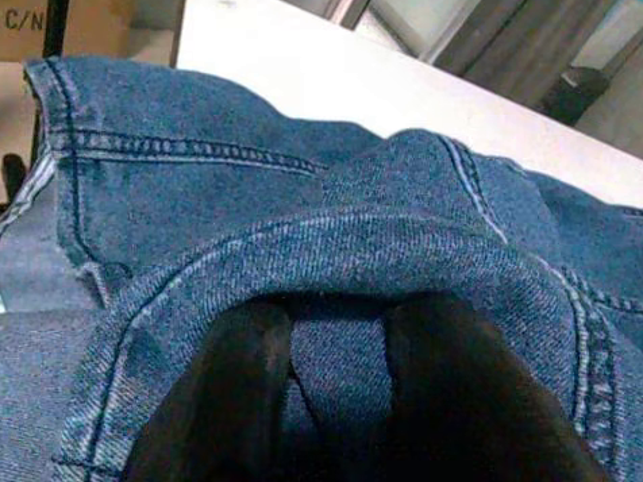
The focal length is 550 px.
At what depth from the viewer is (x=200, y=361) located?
0.076 m

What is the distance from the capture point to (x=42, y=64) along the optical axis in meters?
0.164

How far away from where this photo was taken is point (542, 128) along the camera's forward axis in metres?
0.404

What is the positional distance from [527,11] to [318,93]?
101.9cm

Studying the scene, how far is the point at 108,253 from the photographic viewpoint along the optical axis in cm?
14.7

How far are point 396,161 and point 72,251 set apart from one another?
89mm

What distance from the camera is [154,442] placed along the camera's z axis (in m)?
0.066

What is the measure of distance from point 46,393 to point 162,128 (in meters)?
0.097

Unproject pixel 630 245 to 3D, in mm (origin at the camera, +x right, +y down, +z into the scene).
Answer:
(129, 2, 233)

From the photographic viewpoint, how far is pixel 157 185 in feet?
0.533

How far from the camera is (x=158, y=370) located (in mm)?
89

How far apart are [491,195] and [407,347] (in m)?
0.064

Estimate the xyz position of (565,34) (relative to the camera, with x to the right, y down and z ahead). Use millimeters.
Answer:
(471, -401, 1088)

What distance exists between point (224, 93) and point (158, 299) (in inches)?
4.86

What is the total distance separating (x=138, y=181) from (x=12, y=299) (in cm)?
4.8

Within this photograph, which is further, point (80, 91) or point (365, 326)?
point (80, 91)

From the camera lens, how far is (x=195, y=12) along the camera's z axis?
270 millimetres

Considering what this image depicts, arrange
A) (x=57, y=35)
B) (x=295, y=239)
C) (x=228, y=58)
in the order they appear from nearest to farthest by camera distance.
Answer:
(x=295, y=239) < (x=228, y=58) < (x=57, y=35)

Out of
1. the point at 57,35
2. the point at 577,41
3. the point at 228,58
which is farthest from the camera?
the point at 577,41

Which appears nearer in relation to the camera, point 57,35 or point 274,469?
point 274,469

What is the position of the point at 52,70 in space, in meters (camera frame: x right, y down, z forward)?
(-0.082, -0.052, 0.163)

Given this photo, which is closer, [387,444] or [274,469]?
[274,469]

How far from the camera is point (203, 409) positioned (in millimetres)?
67
